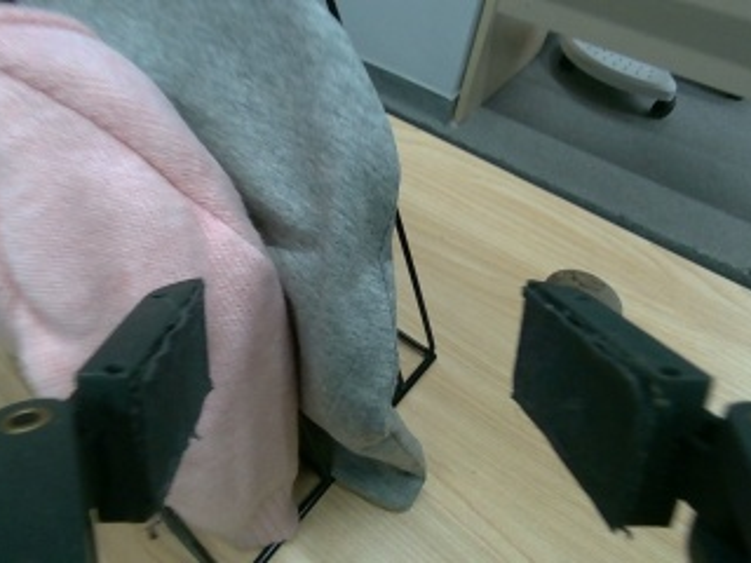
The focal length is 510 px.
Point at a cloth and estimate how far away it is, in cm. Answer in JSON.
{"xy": [69, 177], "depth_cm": 11.4}
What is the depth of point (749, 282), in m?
1.116
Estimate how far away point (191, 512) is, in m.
0.172
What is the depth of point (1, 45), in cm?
11.2
